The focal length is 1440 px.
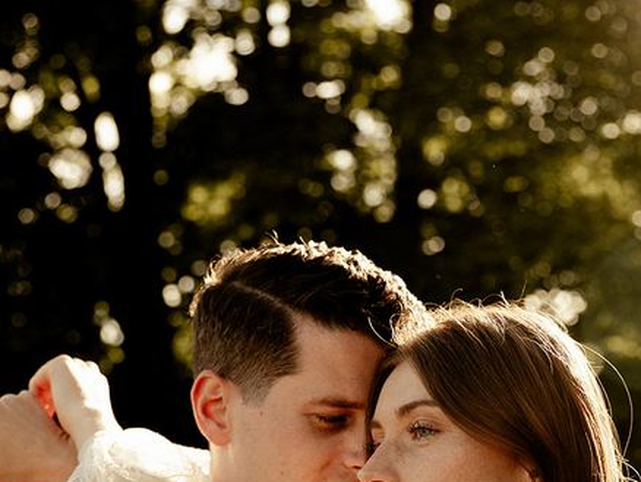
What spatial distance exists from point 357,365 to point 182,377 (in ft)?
34.5

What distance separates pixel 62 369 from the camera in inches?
145

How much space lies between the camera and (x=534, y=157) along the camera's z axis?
1349 centimetres

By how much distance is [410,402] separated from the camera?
3.27 metres

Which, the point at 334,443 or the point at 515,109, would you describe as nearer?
the point at 334,443

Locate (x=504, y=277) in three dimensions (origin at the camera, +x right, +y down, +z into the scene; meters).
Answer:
(1.69, 0.34, 13.25)

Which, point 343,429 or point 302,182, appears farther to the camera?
point 302,182

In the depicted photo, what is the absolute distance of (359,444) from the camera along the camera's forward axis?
3.55 meters

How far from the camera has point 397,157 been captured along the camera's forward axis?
14359mm

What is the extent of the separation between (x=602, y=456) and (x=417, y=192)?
446 inches

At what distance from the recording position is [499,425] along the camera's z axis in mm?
3177

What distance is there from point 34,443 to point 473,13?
33.8 ft

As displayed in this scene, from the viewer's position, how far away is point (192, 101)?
14650mm

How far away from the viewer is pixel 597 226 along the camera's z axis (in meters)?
14.2

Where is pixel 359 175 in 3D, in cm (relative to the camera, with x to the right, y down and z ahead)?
(38, -65, 1417)

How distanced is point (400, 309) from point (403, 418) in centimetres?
46

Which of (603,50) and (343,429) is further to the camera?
(603,50)

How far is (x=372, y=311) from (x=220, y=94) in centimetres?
1030

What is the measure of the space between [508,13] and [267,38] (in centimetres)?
257

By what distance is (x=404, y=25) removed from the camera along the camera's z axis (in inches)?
603

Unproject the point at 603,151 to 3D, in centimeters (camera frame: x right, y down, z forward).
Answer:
(267, -84, 1347)
